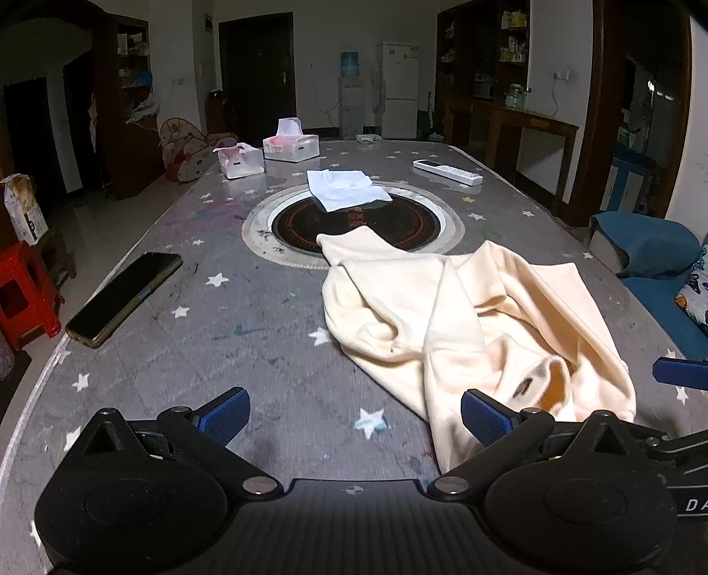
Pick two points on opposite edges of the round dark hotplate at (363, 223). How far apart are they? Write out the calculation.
Physical size ≈ 23.8 cm
Edges: (271, 226), (439, 222)
Size in the image = √((439 − 271)² + (226 − 222)²) = 168 px
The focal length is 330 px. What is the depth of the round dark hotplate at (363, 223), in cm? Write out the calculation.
Distance = focal length × physical size / size in the image = 330 × 23.8 / 168 = 46.8 cm
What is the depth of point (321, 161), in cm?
71.2
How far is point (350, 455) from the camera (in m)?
0.187
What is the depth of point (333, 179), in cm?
56.3
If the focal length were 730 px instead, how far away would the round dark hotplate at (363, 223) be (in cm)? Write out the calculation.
Distance = focal length × physical size / size in the image = 730 × 23.8 / 168 = 103.4 cm
